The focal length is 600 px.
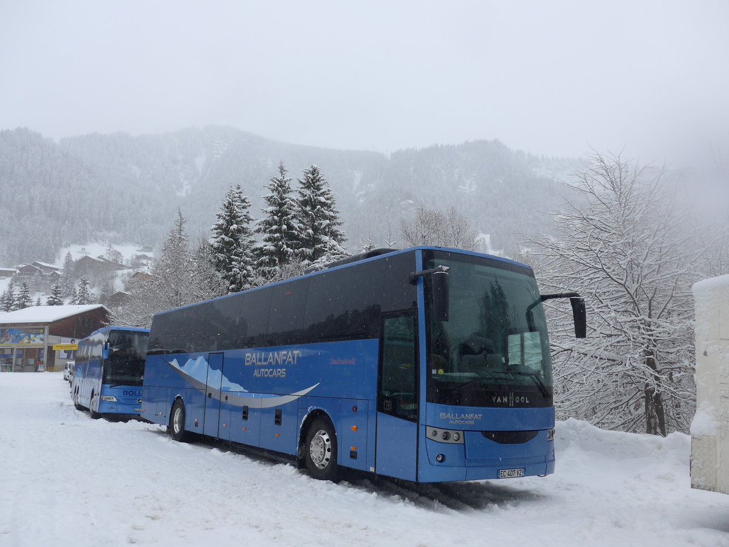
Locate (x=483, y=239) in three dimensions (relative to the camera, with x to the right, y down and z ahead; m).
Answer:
(7.59, -2.18, 38.19)

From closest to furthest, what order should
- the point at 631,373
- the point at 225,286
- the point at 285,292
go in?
the point at 285,292 < the point at 631,373 < the point at 225,286

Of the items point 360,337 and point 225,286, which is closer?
point 360,337

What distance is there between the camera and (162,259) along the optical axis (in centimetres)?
4147

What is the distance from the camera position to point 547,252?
16562mm

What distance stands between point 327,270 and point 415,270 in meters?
2.78

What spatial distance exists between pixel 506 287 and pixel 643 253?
25.6 ft

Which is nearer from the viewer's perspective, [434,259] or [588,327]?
[434,259]

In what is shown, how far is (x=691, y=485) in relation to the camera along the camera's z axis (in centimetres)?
588

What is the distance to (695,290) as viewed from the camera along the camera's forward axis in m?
6.18

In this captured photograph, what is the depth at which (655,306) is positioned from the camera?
15.2 metres

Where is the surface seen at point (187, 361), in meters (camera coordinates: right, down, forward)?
(-4.80, 2.38, 16.27)

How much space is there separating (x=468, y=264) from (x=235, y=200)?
37825 mm

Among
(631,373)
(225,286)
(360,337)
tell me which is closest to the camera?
(360,337)

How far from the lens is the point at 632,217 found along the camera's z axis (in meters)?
15.5

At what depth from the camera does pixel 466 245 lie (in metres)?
35.7

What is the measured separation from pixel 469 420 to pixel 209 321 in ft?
30.5

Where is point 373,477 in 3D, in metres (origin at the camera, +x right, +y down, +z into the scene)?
(0.16, 3.46, 10.19)

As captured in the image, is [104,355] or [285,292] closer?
[285,292]

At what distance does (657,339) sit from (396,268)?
345 inches

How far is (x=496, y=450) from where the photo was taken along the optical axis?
8125 millimetres

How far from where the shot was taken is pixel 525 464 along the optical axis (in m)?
8.38

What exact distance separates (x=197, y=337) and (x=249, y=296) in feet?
10.3
